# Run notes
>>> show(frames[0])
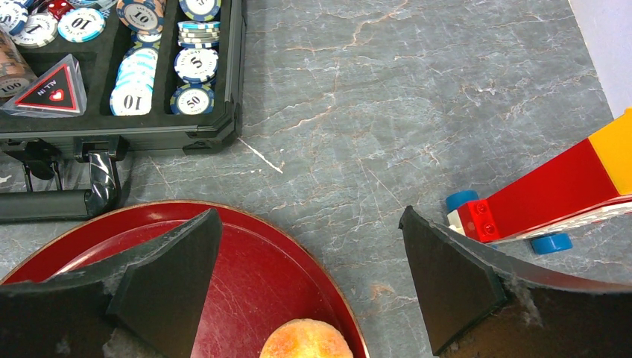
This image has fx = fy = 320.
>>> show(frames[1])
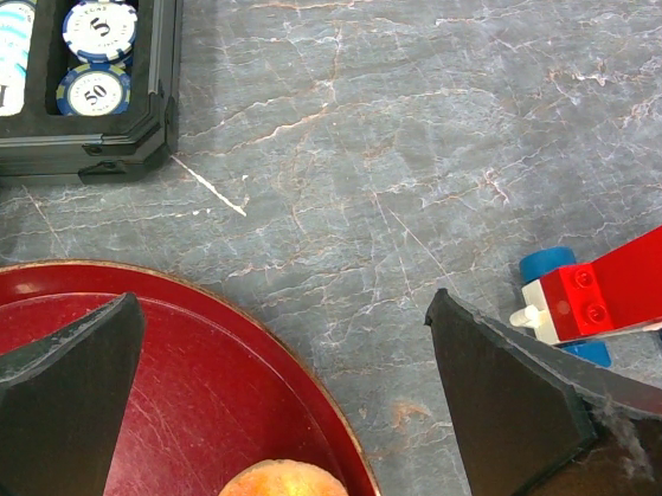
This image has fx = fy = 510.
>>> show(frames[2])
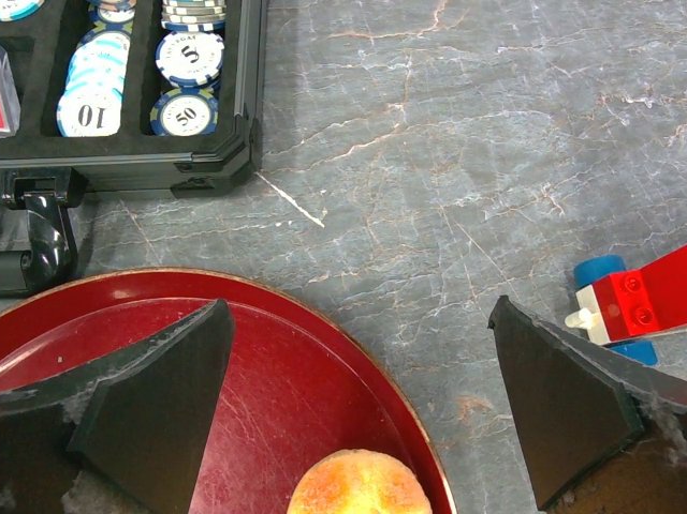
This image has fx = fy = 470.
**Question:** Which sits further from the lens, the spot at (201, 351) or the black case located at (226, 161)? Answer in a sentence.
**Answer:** The more distant is the black case located at (226, 161).

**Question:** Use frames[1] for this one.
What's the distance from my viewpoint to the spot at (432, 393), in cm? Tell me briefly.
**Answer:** Looks like 26.2 centimetres.

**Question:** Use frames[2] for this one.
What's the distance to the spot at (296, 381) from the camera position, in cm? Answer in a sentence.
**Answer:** It's 25.2 centimetres away.

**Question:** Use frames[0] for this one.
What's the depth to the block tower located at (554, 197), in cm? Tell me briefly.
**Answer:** Close to 18.6 centimetres.

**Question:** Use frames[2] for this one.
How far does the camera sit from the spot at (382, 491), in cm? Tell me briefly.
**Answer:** Somewhere near 20.1 centimetres.

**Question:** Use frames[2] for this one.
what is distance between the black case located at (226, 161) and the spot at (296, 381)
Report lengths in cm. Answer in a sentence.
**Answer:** I'd say 12.5 centimetres.

